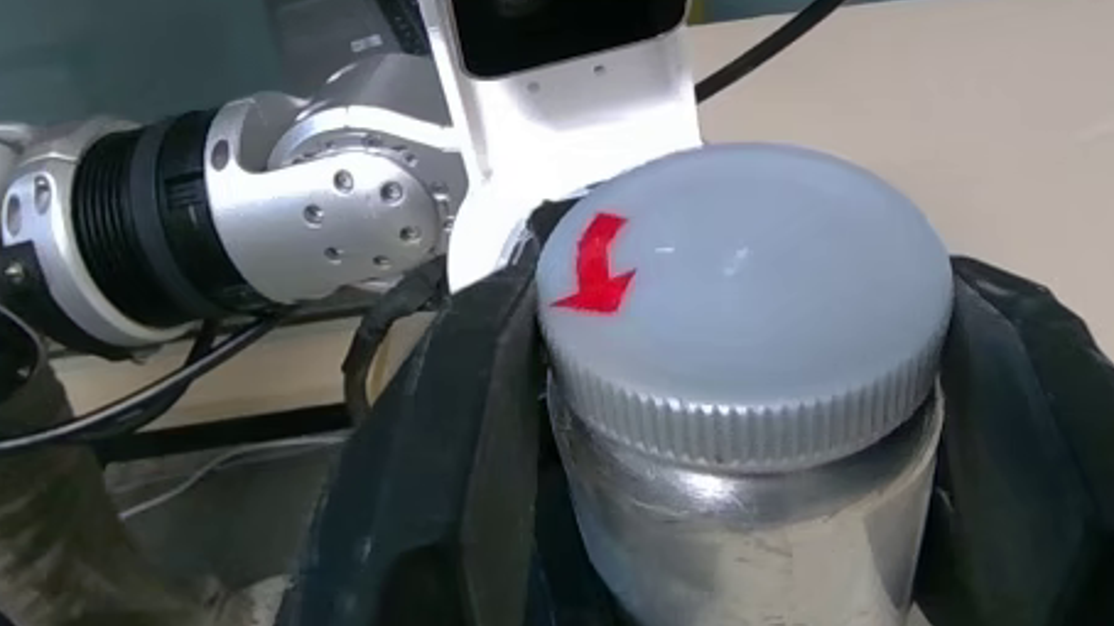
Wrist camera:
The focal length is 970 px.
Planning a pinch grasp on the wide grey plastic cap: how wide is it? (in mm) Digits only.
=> 48
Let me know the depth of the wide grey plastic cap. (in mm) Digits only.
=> 112
